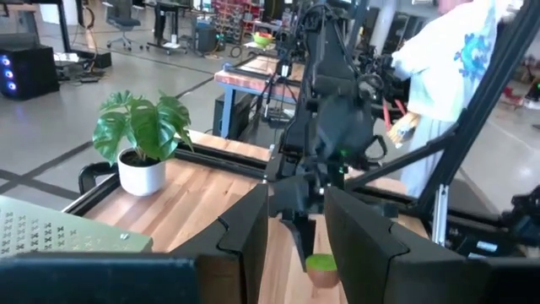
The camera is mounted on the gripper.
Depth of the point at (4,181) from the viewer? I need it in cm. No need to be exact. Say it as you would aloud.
One hundred seventy-eight centimetres

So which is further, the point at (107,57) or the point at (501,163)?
The point at (107,57)

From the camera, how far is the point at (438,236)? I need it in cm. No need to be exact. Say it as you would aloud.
Sixty-one centimetres

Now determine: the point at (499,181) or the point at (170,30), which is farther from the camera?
The point at (170,30)

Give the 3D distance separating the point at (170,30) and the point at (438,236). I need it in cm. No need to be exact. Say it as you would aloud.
Five hundred ninety-three centimetres

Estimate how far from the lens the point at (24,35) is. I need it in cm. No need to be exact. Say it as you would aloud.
Three hundred six centimetres

